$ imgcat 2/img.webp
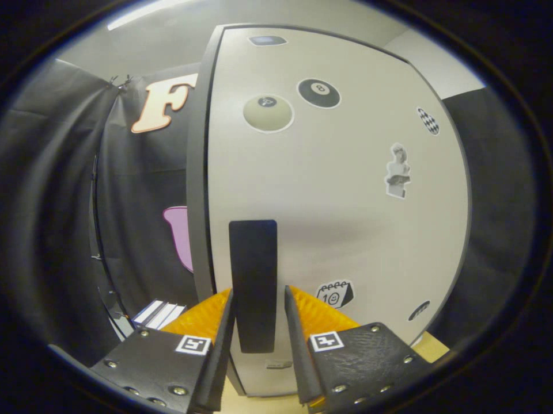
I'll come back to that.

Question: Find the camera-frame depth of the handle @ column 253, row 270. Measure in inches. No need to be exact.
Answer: 5 inches

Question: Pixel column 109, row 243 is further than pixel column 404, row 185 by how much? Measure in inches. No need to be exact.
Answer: 13 inches

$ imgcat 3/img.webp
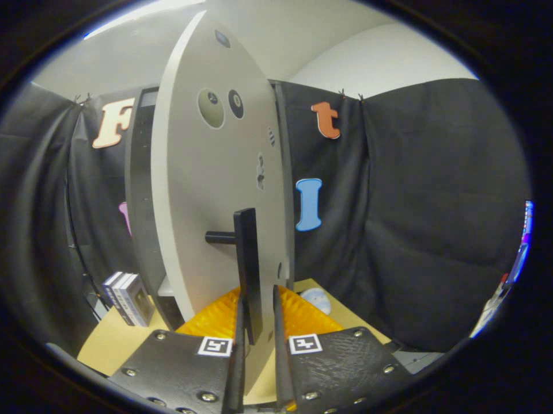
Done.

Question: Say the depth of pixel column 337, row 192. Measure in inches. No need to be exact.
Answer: 42 inches

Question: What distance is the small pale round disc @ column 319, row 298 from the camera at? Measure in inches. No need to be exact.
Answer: 29 inches

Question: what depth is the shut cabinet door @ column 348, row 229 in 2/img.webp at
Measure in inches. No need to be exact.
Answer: 6 inches

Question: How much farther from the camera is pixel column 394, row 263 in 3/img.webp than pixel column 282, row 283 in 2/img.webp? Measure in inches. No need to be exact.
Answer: 32 inches

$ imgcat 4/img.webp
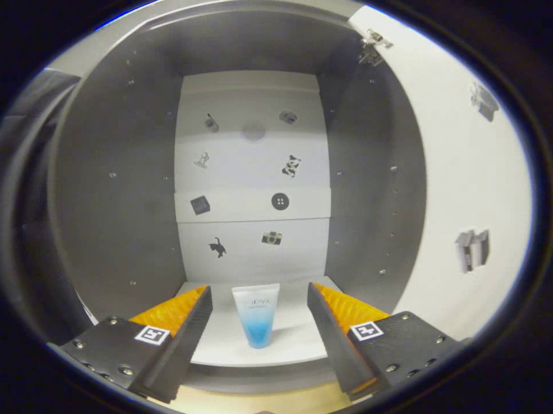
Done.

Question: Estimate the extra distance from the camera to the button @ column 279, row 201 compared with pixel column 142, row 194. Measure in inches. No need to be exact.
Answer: 7 inches

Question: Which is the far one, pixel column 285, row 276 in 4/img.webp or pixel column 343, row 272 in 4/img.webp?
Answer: pixel column 285, row 276 in 4/img.webp

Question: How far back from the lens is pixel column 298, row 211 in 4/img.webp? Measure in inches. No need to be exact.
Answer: 17 inches

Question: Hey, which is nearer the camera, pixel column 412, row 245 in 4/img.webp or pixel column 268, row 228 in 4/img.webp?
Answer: pixel column 412, row 245 in 4/img.webp

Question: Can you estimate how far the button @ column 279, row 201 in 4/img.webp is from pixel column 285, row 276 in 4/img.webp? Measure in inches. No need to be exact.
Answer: 8 inches

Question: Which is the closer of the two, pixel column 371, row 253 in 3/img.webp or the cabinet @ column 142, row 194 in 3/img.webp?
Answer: the cabinet @ column 142, row 194 in 3/img.webp

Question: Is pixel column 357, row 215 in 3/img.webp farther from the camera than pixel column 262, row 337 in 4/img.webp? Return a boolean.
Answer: true

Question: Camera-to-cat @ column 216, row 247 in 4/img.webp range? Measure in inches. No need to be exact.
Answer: 16 inches

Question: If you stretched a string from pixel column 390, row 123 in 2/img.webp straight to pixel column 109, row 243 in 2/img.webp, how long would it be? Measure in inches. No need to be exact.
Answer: 34 inches

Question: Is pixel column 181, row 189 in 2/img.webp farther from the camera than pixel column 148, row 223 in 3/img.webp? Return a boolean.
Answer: true

